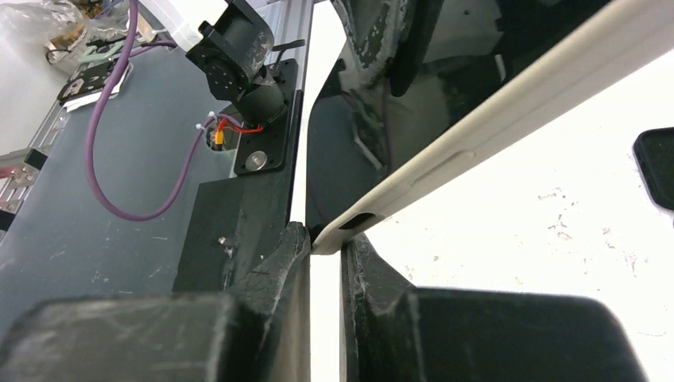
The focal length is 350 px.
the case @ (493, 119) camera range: 5.3 cm.
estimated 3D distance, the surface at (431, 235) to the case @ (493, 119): 28.4 cm.
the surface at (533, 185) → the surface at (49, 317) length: 35.4 cm.
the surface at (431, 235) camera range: 32.4 cm.
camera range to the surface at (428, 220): 33.3 cm.
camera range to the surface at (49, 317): 3.1 cm.
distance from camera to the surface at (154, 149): 53.6 cm.
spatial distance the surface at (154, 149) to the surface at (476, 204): 47.2 cm.
